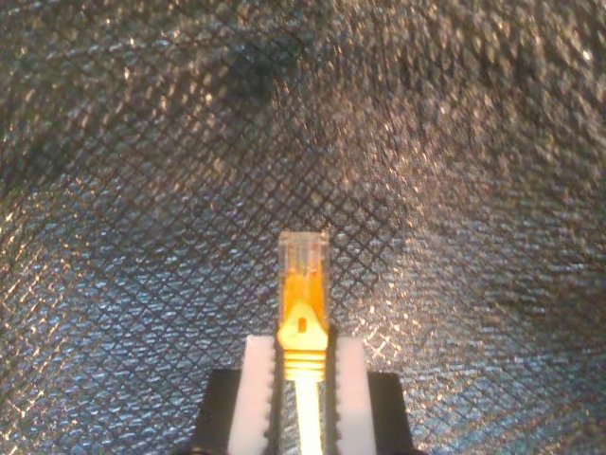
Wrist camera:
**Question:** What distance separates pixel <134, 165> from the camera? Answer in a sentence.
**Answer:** From the viewpoint of this photo, pixel <134, 165> is 33.8 cm away.

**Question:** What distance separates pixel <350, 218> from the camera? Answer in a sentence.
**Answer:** From the viewpoint of this photo, pixel <350, 218> is 33.8 cm away.

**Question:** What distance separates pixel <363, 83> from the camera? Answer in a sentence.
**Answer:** From the viewpoint of this photo, pixel <363, 83> is 33.0 cm away.

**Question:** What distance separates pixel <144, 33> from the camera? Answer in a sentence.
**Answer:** From the viewpoint of this photo, pixel <144, 33> is 33.0 cm away.

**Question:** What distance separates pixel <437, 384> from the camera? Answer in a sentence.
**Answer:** From the viewpoint of this photo, pixel <437, 384> is 34.0 cm away.

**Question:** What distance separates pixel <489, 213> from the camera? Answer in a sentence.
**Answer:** From the viewpoint of this photo, pixel <489, 213> is 33.6 cm away.

